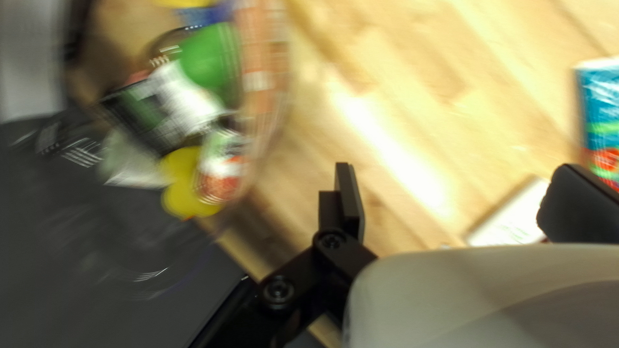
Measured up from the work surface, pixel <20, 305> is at 0.251 metres.
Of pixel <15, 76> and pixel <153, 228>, pixel <153, 228> is lower.
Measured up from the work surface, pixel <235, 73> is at 0.133 metres.
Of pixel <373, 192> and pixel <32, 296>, pixel <373, 192> is lower.
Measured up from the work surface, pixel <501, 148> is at 0.000 metres.
